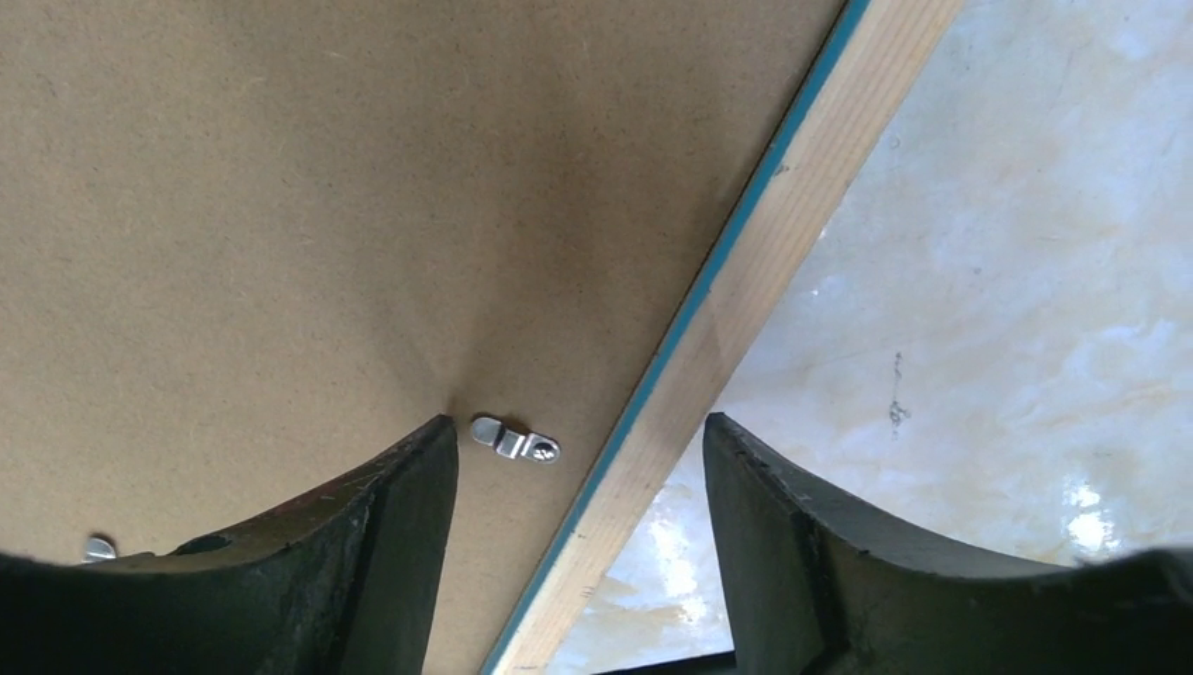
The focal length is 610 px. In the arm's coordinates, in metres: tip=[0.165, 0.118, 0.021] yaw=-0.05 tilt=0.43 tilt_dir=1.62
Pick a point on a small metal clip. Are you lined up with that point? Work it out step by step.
Small metal clip: pixel (515, 440)
Where the gripper would land: (582, 408)
Offset right in the picture ≈ -0.018 m
Offset up in the picture ≈ -0.010 m
Picture right, in the arm's axes = (cos(yaw), sin(yaw)) = (cos(-0.05), sin(-0.05)) = (0.999, -0.050)
Picture up, in the arm's axes = (-sin(yaw), cos(yaw)) = (0.050, 0.999)
Move = offset right · picture right + offset up · picture up = -0.018 · (0.999, -0.050) + (-0.010) · (0.050, 0.999) = (-0.018, -0.009) m
Target = tip + move = (0.165, 0.118) + (-0.018, -0.009) = (0.147, 0.109) m
Distance to move = √((-0.018)² + (-0.009)²) = 0.02012 m
Lined up (within 0.02 m)? 0.02012 ≥ 0.02, so no
